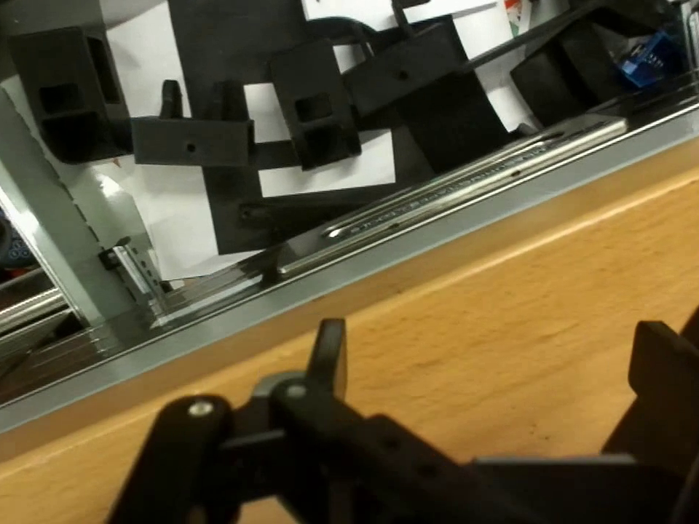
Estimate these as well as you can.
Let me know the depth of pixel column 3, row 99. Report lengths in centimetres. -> Seen from the camera, pixel column 3, row 99 lies at a depth of 38.7 centimetres.
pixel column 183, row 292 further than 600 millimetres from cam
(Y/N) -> N
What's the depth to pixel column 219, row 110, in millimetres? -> The depth of pixel column 219, row 110 is 379 millimetres.
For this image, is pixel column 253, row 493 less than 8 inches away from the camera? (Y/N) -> Y
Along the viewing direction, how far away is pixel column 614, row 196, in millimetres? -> From the lens, pixel column 614, row 196 is about 198 millimetres away.
